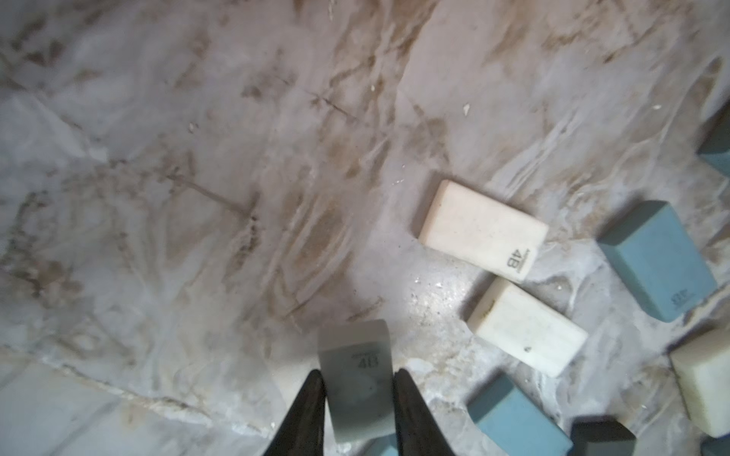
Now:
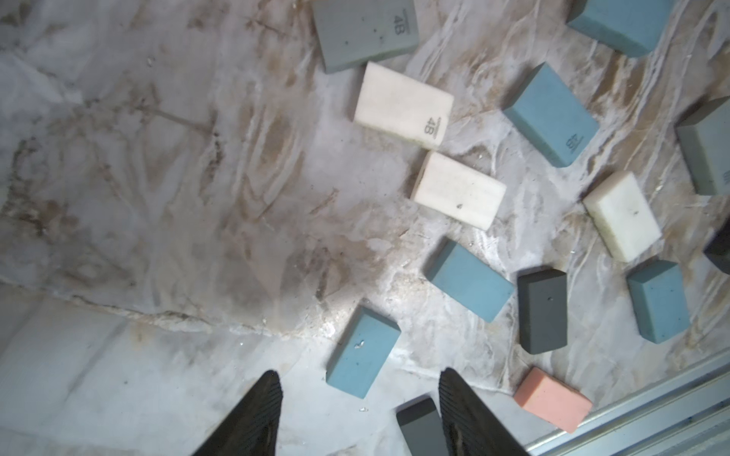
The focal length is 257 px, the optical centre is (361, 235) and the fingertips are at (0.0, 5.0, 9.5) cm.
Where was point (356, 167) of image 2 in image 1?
[410, 277]
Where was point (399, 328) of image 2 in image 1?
out of view
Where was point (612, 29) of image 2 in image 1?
out of view
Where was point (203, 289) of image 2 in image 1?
[210, 381]
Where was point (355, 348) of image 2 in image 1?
out of view
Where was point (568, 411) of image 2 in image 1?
out of view
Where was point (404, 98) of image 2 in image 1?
[488, 226]
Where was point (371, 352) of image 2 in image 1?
out of view
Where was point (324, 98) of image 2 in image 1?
[388, 197]
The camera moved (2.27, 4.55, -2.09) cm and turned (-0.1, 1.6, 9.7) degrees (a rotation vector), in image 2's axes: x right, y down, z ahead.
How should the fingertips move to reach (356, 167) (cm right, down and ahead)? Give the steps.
Match in image 1: (410, 277)
Lens distortion: small
With the camera's turn undone = (410, 277) rotated by (0.1, -1.6, -9.7) degrees = (409, 268)
Parallax in y = 268 − 167 = 101 px
Pixels from centre = 268 − 235 = 33 px
Depth = (focal length × move down − pixels from centre × move ahead) / parallax = (257 × 4.55 − 33 × (-2.09)) / 101 = (1169.35 − (-68.97)) / 101 = 1238.32 / 101 = 12.3 cm
Right of the camera ≈ -0.2 cm
Down from the camera ≈ -3.1 cm
From the fingertips = (right, down, depth) − fingertips = (-0.2, -3.1, 12.3) − (0.0, 5.0, 9.5) = (-0.2, -8.1, 2.8) cm
Between the fingers? no
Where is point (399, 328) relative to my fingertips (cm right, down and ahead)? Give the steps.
Match in image 1: out of view, so can't triangulate
Depth ≈ 14.2 cm
Right of the camera ≈ 2.1 cm
Down from the camera ≈ 4.8 cm
From the fingertips = (right, down, depth) − fingertips = (2.1, 4.8, 14.2) − (0.0, 5.0, 9.5) = (2.1, -0.2, 4.7) cm
Between the fingers? no
